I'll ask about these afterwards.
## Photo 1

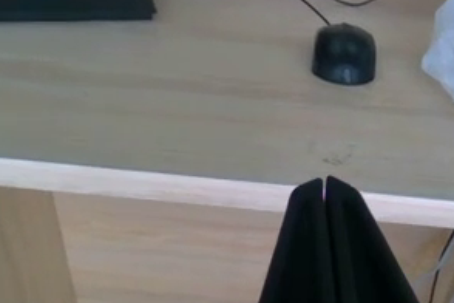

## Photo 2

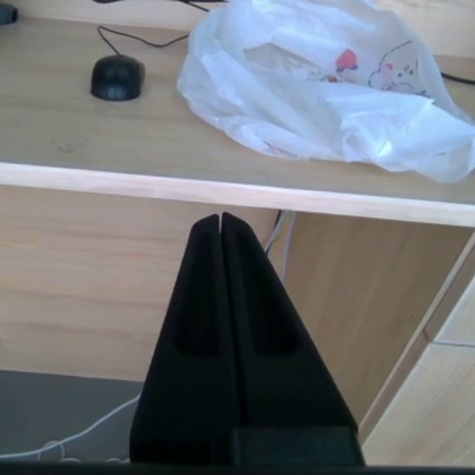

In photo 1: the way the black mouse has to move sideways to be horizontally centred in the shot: left.
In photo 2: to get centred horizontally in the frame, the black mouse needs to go right.
